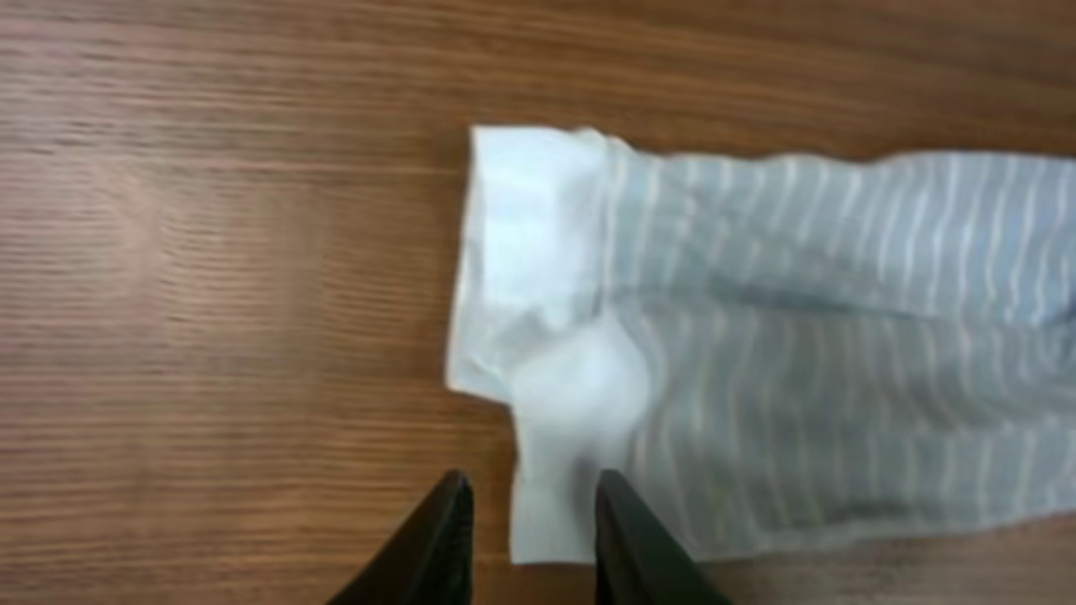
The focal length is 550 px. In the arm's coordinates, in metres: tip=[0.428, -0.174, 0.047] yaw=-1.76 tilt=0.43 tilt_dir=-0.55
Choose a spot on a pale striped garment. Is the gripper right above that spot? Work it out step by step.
Pale striped garment: pixel (834, 294)
Going straight down, the gripper lands at: (502, 413)
Offset right in the picture ~ 0.099 m
Offset up in the picture ~ 0.033 m
Picture right, in the arm's axes = (cos(yaw), sin(yaw)) = (cos(-1.76), sin(-1.76)) = (-0.188, -0.982)
Picture up, in the arm's axes = (-sin(yaw), cos(yaw)) = (0.982, -0.188)
Move = offset right * picture right + offset up * picture up = 0.099 * (-0.188, -0.982) + 0.033 * (0.982, -0.188) = (0.014, -0.103) m
Target = tip + move = (0.428, -0.174) + (0.014, -0.103) = (0.442, -0.277) m
Length of the move = sqrt(0.014**2 + (-0.103)**2) = 0.104 m
Lined up (within 0.02 m)? 0.104 >= 0.02, so no
